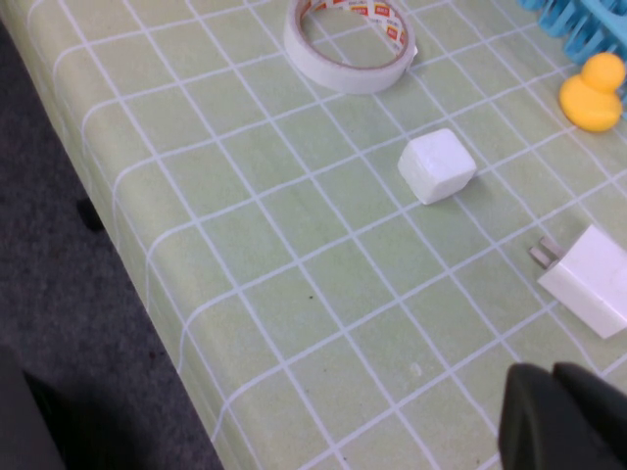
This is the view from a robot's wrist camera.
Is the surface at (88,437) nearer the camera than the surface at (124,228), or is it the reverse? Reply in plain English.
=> The closer one is the surface at (124,228).
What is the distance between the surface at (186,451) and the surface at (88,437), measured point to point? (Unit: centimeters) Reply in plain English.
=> Roughly 12.9 centimetres.
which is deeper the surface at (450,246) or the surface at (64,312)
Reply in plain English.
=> I'd go with the surface at (64,312).
